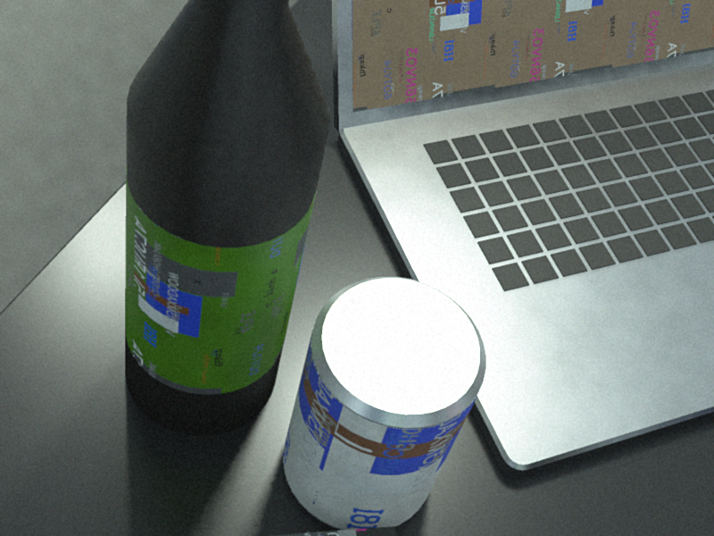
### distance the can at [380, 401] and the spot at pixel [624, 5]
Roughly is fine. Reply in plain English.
Around 0.38 metres.

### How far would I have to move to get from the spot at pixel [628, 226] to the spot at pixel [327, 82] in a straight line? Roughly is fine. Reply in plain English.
About 0.21 metres apart.

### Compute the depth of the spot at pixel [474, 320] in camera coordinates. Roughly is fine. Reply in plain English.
I'd say 0.60 metres.

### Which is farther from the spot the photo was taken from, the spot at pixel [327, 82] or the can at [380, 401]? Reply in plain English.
I'd go with the spot at pixel [327, 82].

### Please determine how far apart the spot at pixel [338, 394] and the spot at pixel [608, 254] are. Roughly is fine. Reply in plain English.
Straight line: 0.25 metres.

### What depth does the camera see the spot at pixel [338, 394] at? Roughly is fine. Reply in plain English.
It's roughly 0.45 metres from the lens.

